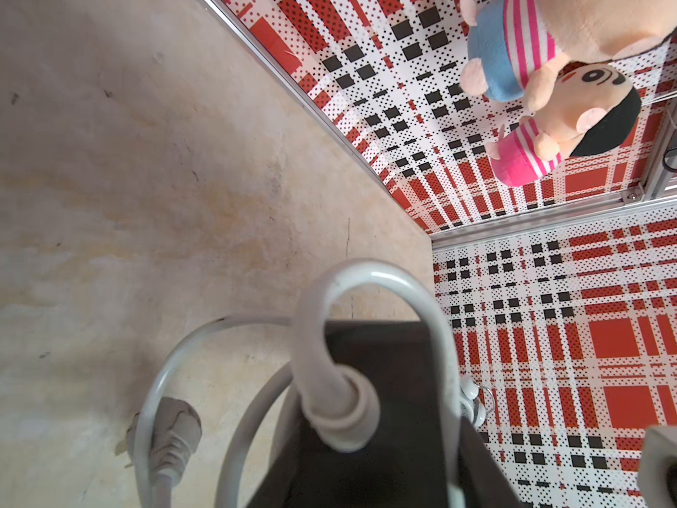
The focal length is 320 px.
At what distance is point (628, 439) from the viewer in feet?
1.701

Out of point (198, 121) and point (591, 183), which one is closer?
point (198, 121)

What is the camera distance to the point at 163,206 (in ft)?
0.834

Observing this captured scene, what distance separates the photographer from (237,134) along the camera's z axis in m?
0.324

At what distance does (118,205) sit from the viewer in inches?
9.08

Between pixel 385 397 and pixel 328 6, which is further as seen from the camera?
pixel 328 6

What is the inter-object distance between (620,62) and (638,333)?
468 mm

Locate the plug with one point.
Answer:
(174, 435)

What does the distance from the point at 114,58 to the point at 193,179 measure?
8.6 centimetres

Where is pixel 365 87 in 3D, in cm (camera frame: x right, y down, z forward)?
(4.2, -22.4, 46.5)

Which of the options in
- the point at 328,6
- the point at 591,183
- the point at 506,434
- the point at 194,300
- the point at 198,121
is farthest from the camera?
the point at 506,434

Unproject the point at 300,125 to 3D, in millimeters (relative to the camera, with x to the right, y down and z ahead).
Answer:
(-44, -148, 407)

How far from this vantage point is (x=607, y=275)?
1.972ft

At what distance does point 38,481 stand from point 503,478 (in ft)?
0.724

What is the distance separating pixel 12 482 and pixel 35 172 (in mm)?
144

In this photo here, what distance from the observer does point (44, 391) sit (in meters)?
0.188

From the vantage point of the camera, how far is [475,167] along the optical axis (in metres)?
0.592

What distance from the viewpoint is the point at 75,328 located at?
202mm
